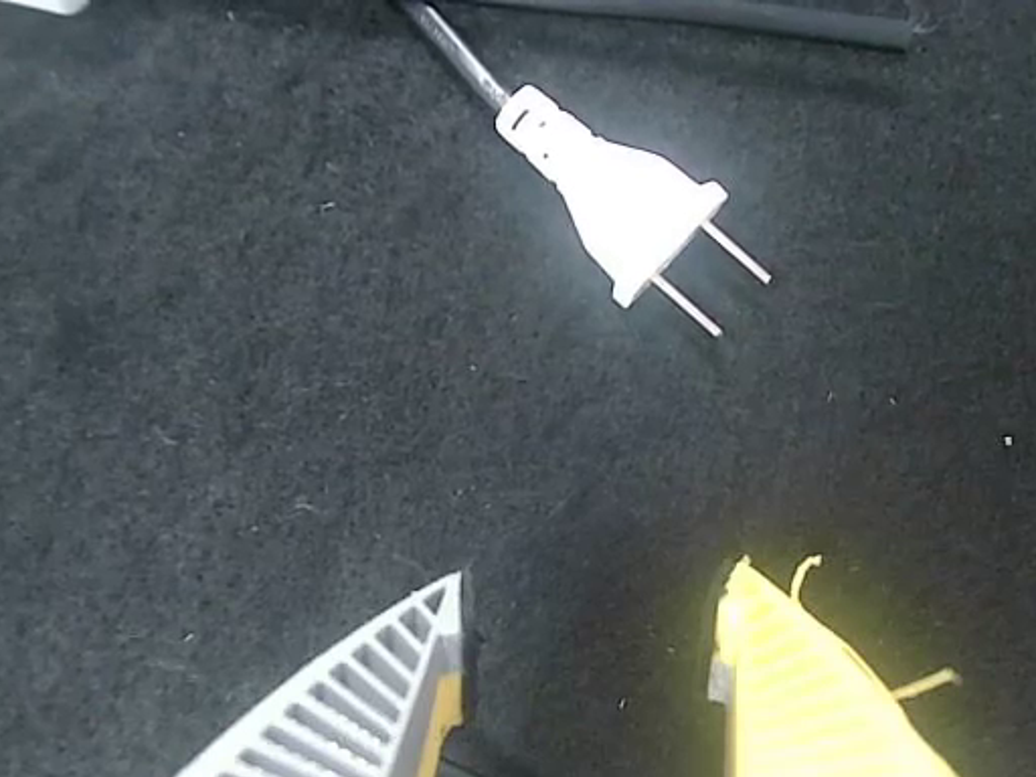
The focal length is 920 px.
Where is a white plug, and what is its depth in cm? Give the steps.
Position in the image: (634, 203)
Edge pixels: (580, 239), (680, 170)
Size in the image = √((680 − 580)² + (239 − 170)²) = 121 px
Actual size ≈ 2.3 cm
Distance = focal length × actual size ÷ size in the image = 920 × 2.3 ÷ 121 = 17.5 cm
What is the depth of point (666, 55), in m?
0.176
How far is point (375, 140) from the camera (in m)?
0.172
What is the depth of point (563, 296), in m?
0.169
